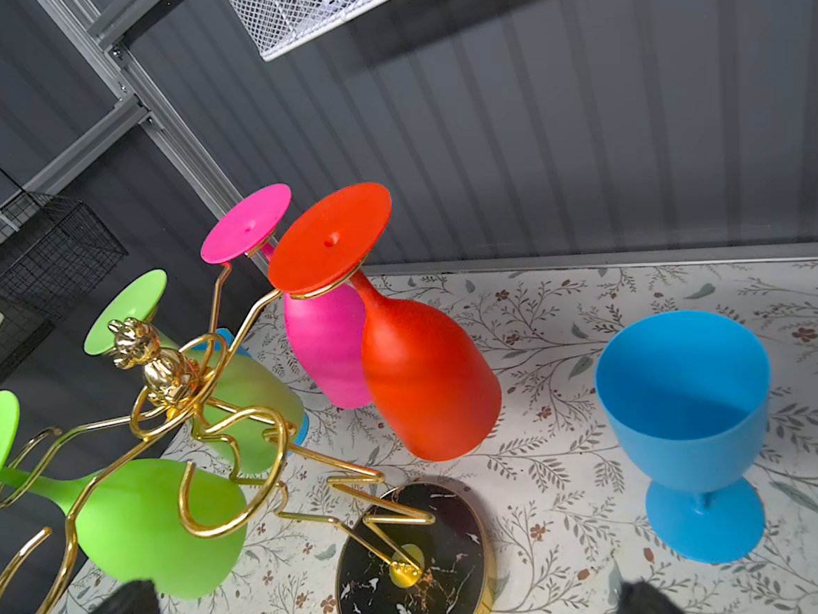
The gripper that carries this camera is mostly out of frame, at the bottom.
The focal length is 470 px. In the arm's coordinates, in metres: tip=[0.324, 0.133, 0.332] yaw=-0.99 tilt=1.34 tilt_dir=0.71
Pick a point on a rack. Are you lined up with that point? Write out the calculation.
Rack: at (413, 585)
Going straight down, the gripper lands: below the image
Gap right in the image ≈ -0.128 m
Gap up in the image ≈ 0.138 m
Image right, in the arm's axes = (cos(yaw), sin(yaw)) = (cos(-0.99), sin(-0.99)) = (0.549, -0.836)
Image up, in the arm's axes = (-sin(yaw), cos(yaw)) = (0.836, 0.549)
Move = gap right · image right + gap up · image up = -0.128 · (0.549, -0.836) + 0.138 · (0.836, 0.549) = (0.045, 0.183) m
Goal = tip + move = (0.324, 0.133) + (0.045, 0.183) = (0.369, 0.316) m
Distance to move = √(0.045² + 0.183²) = 0.188 m
Lined up (within 0.02 m)? 0.188 ≥ 0.02, so no
